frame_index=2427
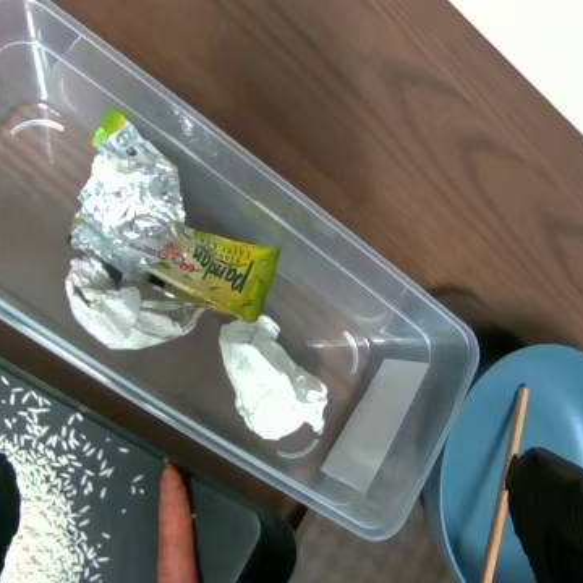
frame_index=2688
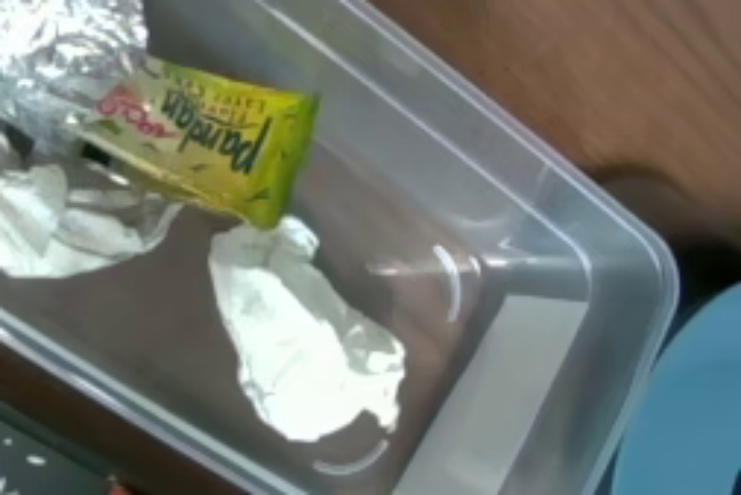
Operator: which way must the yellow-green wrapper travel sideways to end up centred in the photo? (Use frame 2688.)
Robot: right
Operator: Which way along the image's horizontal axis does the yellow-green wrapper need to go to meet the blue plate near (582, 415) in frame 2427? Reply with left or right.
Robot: right
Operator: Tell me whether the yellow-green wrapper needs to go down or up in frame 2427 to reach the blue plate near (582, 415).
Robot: down
